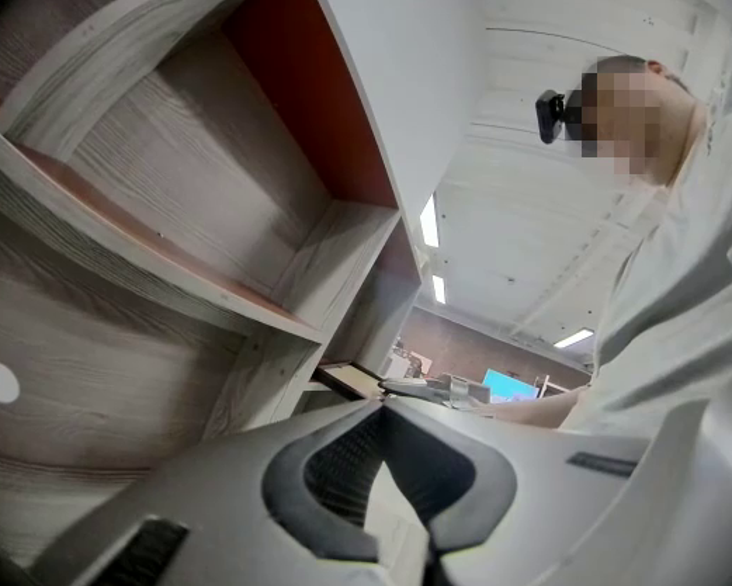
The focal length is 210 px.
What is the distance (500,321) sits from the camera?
163.69 inches

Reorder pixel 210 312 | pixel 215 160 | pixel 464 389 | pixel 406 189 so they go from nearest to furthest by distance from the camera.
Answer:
pixel 215 160, pixel 210 312, pixel 464 389, pixel 406 189

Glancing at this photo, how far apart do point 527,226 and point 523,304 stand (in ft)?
6.056

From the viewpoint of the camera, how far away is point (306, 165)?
0.934 ft

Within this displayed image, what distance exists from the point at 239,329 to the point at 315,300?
0.386 ft

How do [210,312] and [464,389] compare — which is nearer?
[210,312]

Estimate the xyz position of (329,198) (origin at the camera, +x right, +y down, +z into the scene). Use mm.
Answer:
(-63, -162, 345)

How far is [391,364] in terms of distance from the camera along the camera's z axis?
2.522 metres

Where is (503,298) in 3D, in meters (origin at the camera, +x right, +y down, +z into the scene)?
(2.444, 0.095, 3.369)

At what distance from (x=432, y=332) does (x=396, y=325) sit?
192.58 inches

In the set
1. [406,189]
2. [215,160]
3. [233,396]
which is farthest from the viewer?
[406,189]

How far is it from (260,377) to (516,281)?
350.0 cm

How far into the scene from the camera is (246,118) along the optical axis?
0.621 ft

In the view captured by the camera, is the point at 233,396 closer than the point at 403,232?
Yes

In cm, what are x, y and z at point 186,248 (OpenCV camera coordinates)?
(-20.0, -5.1, 19.3)

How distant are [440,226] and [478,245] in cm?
56.8

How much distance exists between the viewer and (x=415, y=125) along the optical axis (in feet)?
1.549

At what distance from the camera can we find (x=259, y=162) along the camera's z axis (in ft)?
0.745

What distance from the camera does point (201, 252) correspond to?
20.9 centimetres

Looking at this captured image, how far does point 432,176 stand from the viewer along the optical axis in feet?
2.223

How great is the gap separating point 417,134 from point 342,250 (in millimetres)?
462

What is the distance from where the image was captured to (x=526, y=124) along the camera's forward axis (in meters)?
1.067

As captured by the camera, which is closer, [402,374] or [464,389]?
[464,389]
